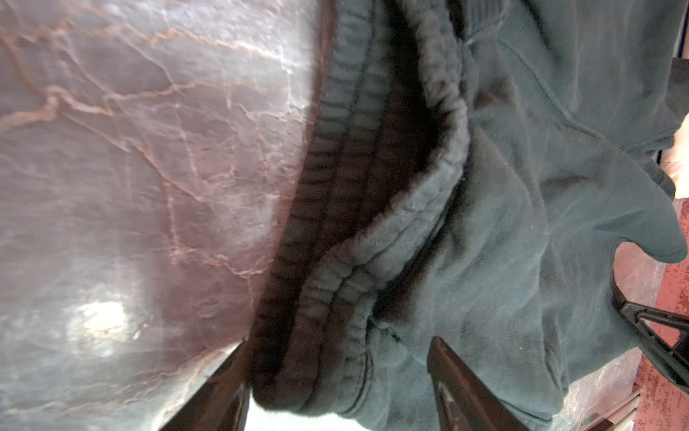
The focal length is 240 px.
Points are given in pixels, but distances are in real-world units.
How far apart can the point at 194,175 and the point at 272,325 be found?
0.214 feet

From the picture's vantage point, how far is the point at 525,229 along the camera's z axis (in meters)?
0.126

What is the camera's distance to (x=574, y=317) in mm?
219

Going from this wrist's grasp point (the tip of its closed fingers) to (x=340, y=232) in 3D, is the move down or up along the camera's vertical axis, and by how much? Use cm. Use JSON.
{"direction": "up", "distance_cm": 4.3}

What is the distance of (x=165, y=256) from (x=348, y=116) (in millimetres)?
89

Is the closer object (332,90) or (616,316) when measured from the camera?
(332,90)

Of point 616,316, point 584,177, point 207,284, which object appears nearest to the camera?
point 207,284

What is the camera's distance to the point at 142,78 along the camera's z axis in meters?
0.079

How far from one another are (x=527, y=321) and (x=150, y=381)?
200mm

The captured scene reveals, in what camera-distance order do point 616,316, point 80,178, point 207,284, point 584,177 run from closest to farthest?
1. point 80,178
2. point 207,284
3. point 584,177
4. point 616,316

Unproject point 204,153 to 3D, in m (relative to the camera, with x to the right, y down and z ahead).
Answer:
(-0.051, -0.021, 0.089)

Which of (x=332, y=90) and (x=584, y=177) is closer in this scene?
(x=332, y=90)

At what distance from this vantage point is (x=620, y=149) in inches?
7.71

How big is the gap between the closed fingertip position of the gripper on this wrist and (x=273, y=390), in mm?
28

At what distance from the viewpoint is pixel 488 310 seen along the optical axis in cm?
13.6

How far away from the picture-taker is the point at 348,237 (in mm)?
112

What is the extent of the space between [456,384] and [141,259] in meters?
0.109

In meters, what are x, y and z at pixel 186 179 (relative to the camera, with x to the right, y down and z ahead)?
(-0.056, -0.012, 0.088)

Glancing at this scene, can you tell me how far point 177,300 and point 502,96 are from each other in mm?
166

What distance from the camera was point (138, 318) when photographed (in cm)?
8.7

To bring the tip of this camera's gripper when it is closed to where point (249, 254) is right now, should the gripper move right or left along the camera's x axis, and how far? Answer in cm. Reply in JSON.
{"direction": "left", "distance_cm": 3.8}

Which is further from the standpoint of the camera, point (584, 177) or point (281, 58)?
point (584, 177)

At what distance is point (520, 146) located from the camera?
13.0 cm

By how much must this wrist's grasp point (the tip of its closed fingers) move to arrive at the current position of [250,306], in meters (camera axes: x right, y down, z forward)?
(-0.039, -0.014, 0.011)

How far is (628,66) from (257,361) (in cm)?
29.6

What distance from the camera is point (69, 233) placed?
7.6cm

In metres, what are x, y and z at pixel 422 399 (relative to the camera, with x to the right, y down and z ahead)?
(0.051, 0.111, 0.154)
